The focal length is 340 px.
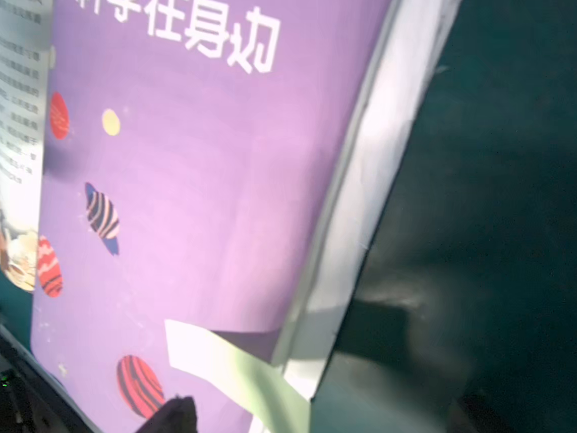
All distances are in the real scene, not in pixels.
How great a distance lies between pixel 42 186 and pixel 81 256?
0.04 m

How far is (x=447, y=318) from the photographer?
96 mm

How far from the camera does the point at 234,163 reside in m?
0.12

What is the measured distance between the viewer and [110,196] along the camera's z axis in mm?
157

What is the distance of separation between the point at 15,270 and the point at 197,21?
0.19 m

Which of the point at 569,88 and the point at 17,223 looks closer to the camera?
the point at 569,88

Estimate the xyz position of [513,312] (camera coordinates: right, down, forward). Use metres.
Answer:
(0.061, 0.024, 0.086)

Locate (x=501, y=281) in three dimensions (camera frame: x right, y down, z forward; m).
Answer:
(0.058, 0.016, 0.087)

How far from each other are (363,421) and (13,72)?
224 mm

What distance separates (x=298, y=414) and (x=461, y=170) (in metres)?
0.10

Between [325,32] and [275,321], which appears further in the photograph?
[275,321]

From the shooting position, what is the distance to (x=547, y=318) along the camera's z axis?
0.08 metres

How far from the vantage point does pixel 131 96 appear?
0.14 metres

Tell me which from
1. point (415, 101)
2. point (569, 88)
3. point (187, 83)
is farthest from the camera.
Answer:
point (187, 83)

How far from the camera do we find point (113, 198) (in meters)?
0.16

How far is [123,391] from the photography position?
6.86 inches

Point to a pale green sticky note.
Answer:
[251, 387]

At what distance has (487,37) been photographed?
0.09 metres
